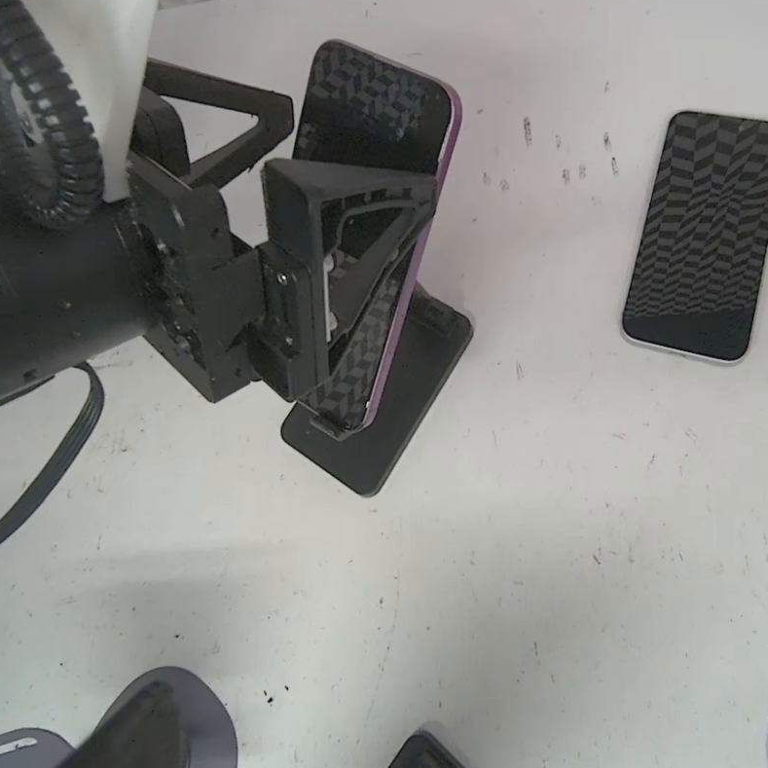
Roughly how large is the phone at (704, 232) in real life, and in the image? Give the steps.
Physical span: about 15.2 cm
Edges: (682, 352), (726, 116)
Span in the image = sqrt((726 - 682)^2 + (352 - 116)^2) = 240 px
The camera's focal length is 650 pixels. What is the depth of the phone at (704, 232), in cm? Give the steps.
Distance = focal length * physical span / span in the image = 650 * 15.2 / 240 = 41.2 cm
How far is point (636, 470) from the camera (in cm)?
35.4
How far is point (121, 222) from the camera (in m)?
0.177
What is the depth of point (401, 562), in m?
0.358
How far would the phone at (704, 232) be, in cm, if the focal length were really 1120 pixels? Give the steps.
Distance = focal length * physical span / span in the image = 1120 * 15.2 / 240 = 70.9 cm
